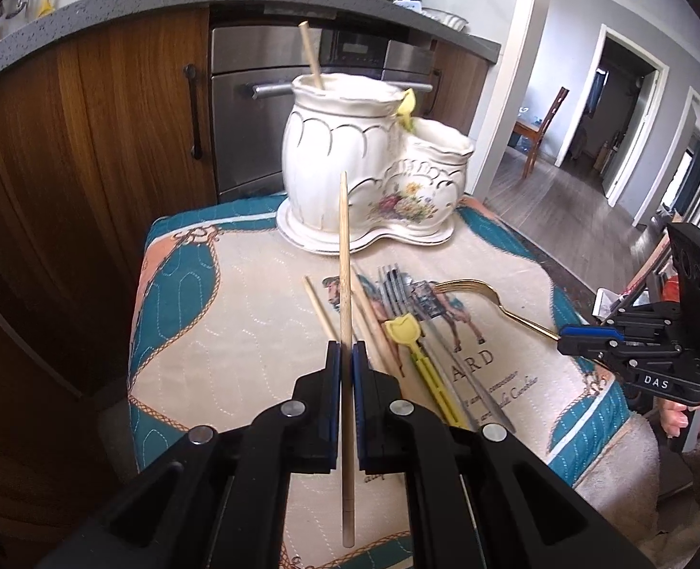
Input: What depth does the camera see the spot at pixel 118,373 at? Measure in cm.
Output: About 47.9 centimetres from the camera.
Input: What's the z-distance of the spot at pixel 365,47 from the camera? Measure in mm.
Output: It's 458 millimetres away.
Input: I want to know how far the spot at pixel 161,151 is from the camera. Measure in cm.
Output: I'd say 33.4 centimetres.
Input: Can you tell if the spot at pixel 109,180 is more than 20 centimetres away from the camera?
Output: yes
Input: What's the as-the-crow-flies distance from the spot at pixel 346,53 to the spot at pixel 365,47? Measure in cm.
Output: About 5.6 centimetres, straight-line.
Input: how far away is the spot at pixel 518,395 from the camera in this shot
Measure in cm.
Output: Estimated at 20.4 centimetres.
